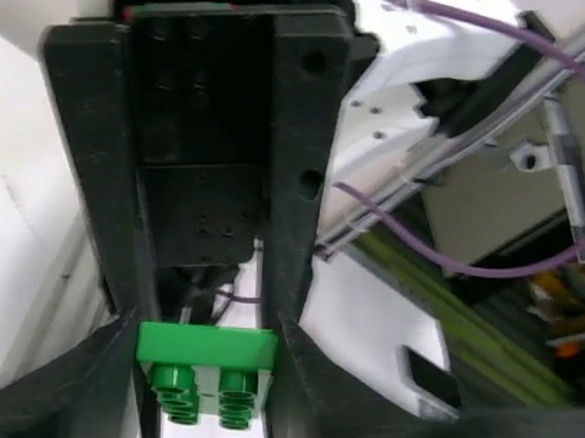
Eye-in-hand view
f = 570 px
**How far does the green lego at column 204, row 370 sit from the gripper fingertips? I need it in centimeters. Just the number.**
1.3

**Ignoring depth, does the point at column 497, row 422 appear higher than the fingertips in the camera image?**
no

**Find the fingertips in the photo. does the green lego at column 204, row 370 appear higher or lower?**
lower

